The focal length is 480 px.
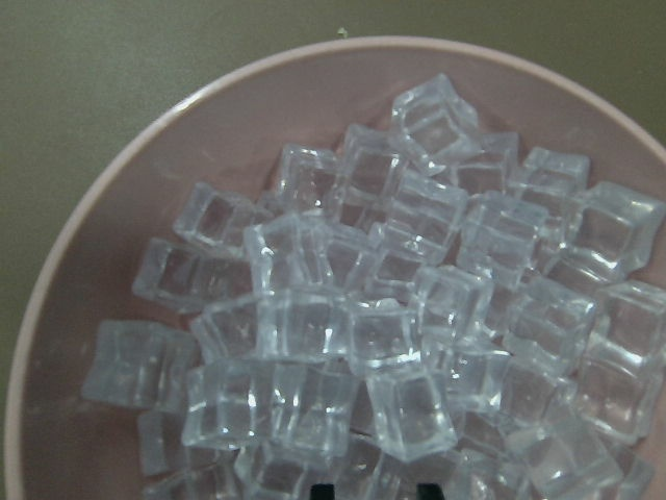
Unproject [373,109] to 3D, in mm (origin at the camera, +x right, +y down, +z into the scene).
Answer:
(13, -48, 167)

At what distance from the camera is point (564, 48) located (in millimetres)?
268

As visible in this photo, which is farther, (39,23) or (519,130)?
(39,23)

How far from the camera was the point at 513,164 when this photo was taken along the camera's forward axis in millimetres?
164

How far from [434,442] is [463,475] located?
0.65 inches

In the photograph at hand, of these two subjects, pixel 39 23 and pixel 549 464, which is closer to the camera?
pixel 549 464

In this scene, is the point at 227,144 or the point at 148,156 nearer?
the point at 148,156

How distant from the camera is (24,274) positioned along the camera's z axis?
219 millimetres

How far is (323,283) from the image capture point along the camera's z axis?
161 mm

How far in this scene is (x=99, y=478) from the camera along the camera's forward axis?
135mm

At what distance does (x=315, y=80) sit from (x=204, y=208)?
57 mm

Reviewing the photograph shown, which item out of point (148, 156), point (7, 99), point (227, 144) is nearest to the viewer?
point (148, 156)

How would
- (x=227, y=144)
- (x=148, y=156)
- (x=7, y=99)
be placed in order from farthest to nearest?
(x=7, y=99) → (x=227, y=144) → (x=148, y=156)

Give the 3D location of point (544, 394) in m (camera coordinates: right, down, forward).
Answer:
(0.071, 0.049, 0.162)

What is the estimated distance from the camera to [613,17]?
0.276 meters

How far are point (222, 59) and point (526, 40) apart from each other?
167 mm

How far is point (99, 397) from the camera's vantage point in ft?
0.460

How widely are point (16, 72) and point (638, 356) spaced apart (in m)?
0.301

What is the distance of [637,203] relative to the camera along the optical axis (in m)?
0.149

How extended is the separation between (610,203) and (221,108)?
0.126m

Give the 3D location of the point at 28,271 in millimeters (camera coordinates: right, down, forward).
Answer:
(-140, 10, 220)

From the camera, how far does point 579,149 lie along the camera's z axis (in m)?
0.155

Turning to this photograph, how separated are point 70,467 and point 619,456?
6.58 inches
